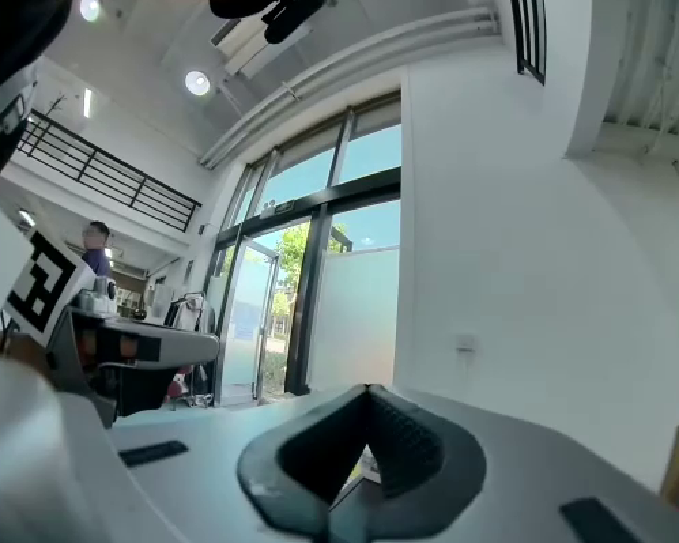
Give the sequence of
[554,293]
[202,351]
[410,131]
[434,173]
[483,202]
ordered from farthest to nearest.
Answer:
[410,131] > [434,173] > [483,202] > [554,293] > [202,351]

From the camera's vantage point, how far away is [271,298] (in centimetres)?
311.4

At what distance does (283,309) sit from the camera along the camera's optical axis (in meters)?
2.842

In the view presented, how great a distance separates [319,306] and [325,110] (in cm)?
301.6

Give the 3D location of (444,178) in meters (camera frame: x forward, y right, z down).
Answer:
(1.181, 0.667, -0.623)

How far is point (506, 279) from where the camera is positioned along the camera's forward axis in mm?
813

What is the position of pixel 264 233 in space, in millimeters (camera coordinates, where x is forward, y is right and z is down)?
(2878, -1063, -542)

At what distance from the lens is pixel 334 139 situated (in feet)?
8.781

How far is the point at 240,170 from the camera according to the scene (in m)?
3.980

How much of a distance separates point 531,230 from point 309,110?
11.333 ft

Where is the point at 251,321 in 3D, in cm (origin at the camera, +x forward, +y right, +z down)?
(288.9, -130.6, 71.6)

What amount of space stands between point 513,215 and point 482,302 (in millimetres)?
537

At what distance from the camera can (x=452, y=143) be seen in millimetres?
1232

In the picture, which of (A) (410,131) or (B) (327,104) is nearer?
(A) (410,131)

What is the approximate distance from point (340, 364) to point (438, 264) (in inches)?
41.11

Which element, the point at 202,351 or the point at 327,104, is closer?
the point at 202,351

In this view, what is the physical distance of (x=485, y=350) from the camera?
0.774 metres

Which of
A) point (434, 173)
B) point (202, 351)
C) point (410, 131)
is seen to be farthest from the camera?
point (410, 131)

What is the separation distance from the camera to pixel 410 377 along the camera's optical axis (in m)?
0.920

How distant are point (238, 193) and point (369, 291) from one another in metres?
3.620

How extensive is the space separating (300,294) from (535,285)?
171.7 centimetres

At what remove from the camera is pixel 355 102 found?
103.76 inches

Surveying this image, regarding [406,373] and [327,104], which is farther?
[327,104]
